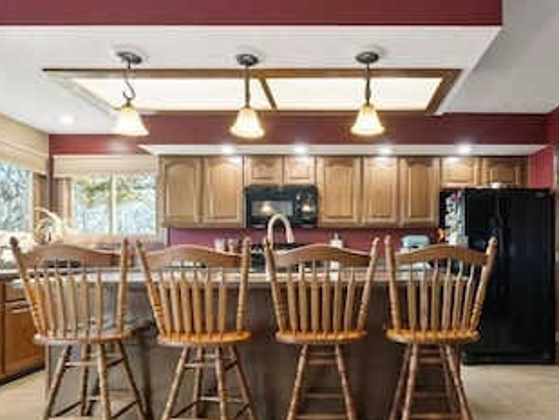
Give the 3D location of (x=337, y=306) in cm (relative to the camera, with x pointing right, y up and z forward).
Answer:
(27, -44, 223)

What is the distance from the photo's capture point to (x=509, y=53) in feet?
10.1

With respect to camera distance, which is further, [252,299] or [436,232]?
[436,232]

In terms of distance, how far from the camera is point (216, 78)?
3.12m

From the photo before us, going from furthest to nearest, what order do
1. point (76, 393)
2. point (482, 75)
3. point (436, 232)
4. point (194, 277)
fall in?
point (436, 232) > point (482, 75) > point (76, 393) > point (194, 277)

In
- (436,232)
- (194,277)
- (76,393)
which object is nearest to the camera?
(194,277)

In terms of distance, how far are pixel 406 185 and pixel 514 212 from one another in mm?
1152

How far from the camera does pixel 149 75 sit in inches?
121

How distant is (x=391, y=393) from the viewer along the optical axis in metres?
2.60

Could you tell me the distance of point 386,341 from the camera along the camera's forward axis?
8.54 feet

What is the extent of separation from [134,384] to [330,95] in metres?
2.15

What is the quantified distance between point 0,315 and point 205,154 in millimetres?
2311

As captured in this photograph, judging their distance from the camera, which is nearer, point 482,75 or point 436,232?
point 482,75

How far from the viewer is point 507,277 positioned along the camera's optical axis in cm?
418

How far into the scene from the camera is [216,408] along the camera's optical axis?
8.99 ft

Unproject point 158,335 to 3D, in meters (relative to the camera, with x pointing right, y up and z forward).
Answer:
(-0.59, -0.65, 2.62)

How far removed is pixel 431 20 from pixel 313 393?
1955mm

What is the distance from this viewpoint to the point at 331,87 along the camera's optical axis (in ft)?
10.8

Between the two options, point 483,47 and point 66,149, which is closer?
point 483,47

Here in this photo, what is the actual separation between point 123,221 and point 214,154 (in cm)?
133

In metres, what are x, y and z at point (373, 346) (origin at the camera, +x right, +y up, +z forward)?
(0.52, -0.74, 2.61)

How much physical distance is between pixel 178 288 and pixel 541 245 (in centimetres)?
336

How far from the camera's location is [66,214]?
583 centimetres
